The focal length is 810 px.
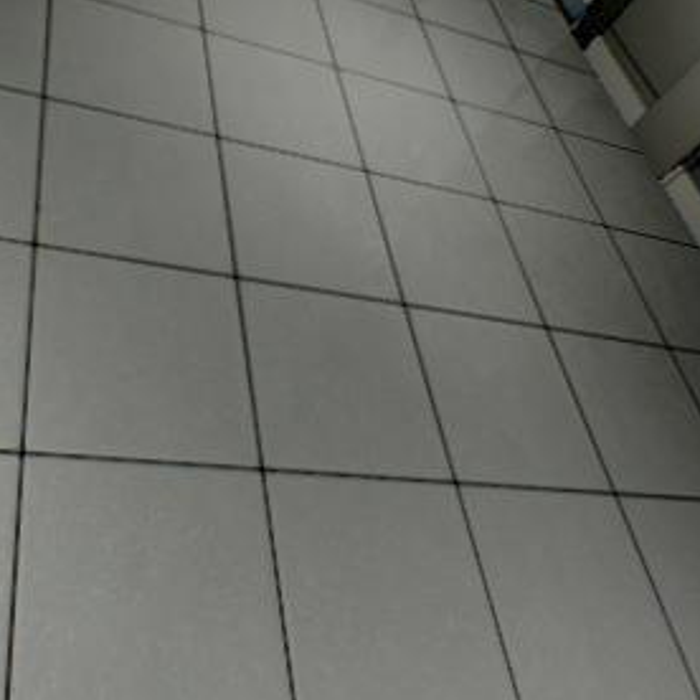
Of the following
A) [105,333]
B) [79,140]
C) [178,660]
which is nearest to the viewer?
[178,660]

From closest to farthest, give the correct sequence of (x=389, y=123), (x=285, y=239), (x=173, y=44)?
1. (x=285, y=239)
2. (x=173, y=44)
3. (x=389, y=123)

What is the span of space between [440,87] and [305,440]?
171cm

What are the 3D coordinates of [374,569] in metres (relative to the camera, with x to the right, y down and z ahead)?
(0.04, 0.43, 1.78)

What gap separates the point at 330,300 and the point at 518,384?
57cm

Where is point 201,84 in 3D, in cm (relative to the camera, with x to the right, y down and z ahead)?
(-45, -81, 233)

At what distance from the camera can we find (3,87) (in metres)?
1.93

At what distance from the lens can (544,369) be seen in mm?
2412

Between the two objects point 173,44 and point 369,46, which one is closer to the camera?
point 173,44

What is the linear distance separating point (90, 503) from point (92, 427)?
154 millimetres

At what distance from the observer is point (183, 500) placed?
1.63 metres

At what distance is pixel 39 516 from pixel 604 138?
2790 millimetres

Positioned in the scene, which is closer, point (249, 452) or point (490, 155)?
point (249, 452)

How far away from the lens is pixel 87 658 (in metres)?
1.40

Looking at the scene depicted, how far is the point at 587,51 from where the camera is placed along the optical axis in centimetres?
381

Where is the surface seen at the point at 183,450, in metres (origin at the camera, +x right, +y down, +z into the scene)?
(-0.35, 0.20, 1.69)

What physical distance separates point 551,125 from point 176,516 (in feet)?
7.70

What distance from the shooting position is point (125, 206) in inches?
76.3

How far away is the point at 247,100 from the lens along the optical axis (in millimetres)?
2403

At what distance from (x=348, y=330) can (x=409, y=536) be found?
52cm

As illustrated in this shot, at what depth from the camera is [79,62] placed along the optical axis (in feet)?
6.96

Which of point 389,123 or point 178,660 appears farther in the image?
point 389,123

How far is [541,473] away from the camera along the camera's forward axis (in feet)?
7.17
